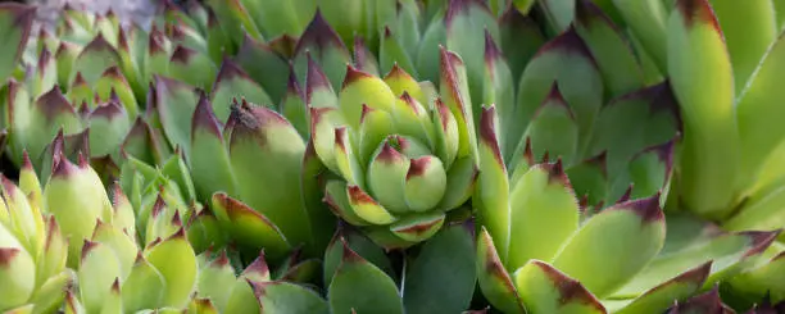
the houseleek rosette at (x=396, y=150) width estimate: 29 mm
camera-to-houseleek rosette at (x=396, y=150) distance: 224 mm
est. distance the houseleek rosette at (x=396, y=150) to the outer leaf at (x=493, y=185): 18 mm
estimated depth of the outer leaf at (x=493, y=185): 218 mm
